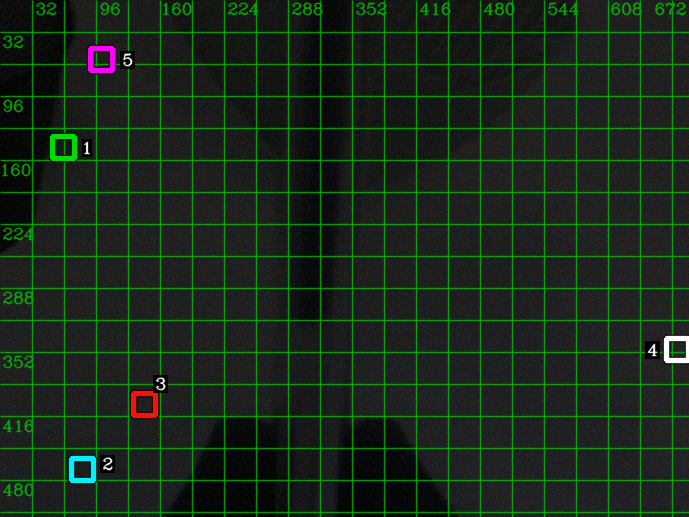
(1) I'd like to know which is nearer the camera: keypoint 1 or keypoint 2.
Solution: That's keypoint 2.
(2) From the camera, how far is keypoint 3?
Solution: Looks like 40.6cm.
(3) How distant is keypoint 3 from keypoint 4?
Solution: About 27.1cm apart.
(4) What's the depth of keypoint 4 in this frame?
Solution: 52.4cm.
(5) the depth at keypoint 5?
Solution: Estimated at 51.7cm.
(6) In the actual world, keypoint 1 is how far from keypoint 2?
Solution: Estimated: 16.2cm.
